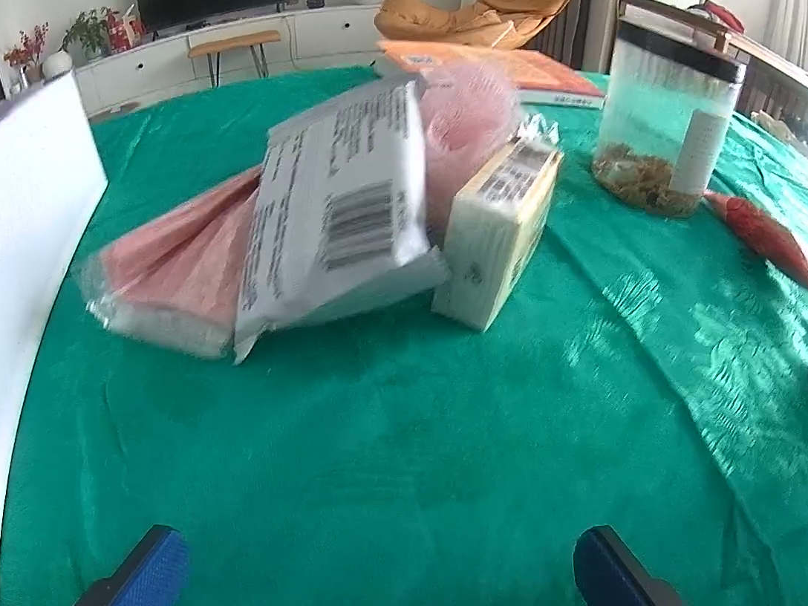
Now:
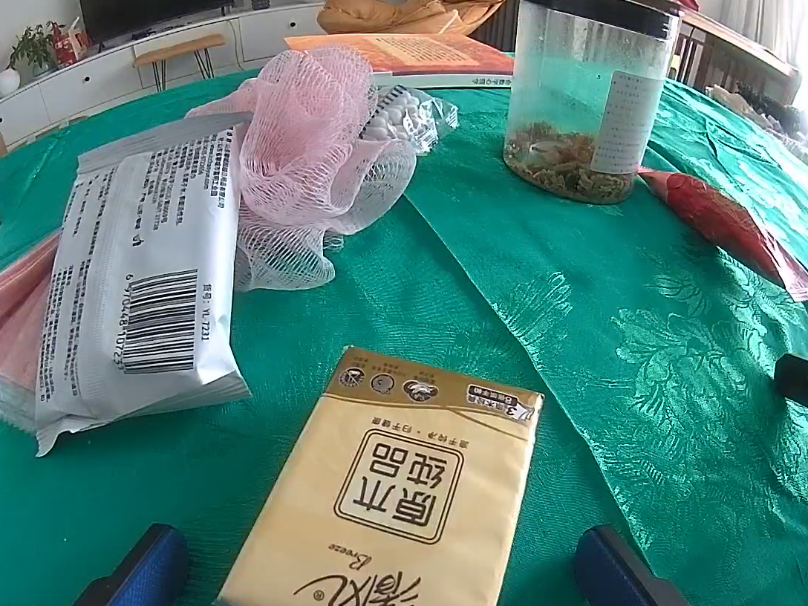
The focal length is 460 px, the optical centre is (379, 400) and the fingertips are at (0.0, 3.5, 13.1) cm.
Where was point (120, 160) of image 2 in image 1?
[311, 121]
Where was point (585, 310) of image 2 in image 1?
[671, 301]
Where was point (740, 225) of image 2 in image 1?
[786, 244]
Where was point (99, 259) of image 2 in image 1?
[298, 192]
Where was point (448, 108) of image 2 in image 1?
[550, 124]
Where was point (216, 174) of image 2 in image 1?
[398, 116]
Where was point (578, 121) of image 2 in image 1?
[654, 145]
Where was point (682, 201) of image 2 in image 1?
[739, 221]
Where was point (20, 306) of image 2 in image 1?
[185, 247]
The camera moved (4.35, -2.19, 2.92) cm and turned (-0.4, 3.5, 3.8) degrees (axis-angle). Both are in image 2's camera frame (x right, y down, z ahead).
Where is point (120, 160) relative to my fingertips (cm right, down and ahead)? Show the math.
Match in image 1: (311, 121)
Lens distortion: too large to triangulate
Estimated depth ≈ 13.8 cm
Right of the camera ≈ -9.9 cm
Down from the camera ≈ -9.2 cm
Offset = (right, down, depth) - fingertips = (-9.9, -9.2, 13.8) - (0.0, 3.5, 13.1) = (-9.9, -12.7, 0.7) cm
Between the fingers? no
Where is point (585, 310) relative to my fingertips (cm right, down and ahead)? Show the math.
Match in image 1: (671, 301)
Lens distortion: too large to triangulate
Estimated depth ≈ 15.7 cm
Right of the camera ≈ 7.7 cm
Down from the camera ≈ -3.4 cm
Offset = (right, down, depth) - fingertips = (7.7, -3.4, 15.7) - (0.0, 3.5, 13.1) = (7.7, -6.9, 2.6) cm
Between the fingers? no
